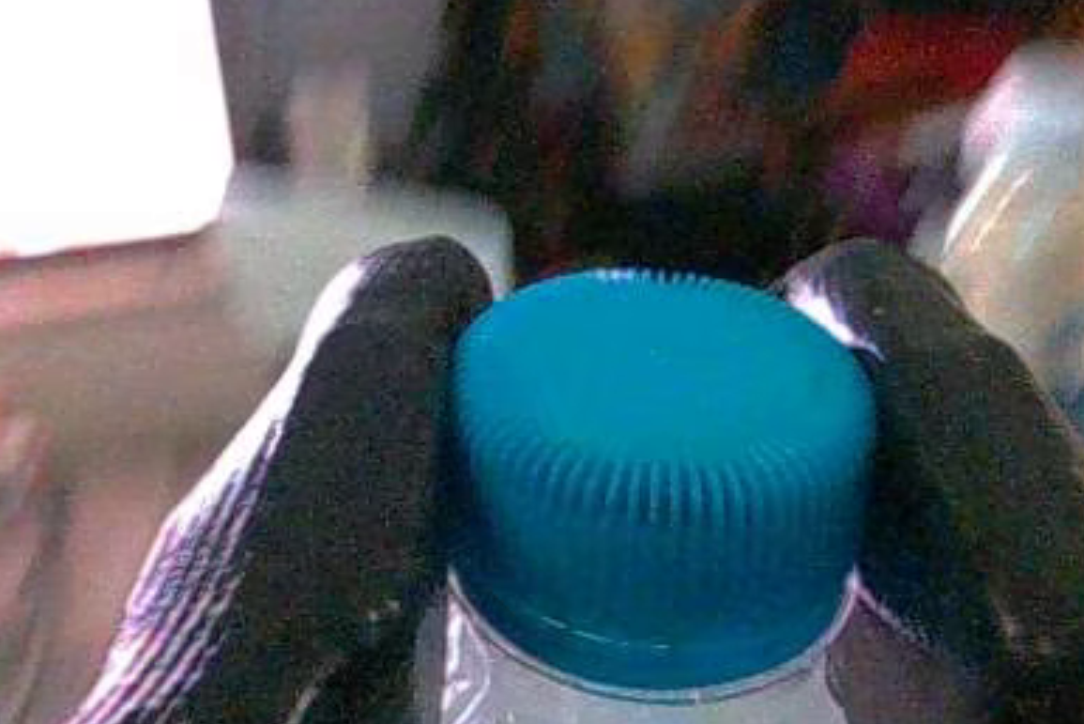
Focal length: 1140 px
Tell me if the blue ribbed cap at (x=665, y=435) is wider than 0.43 in. Answer yes or no. yes
Report the depth value at the blue ribbed cap at (x=665, y=435). Give it in inches. about 2.7 in
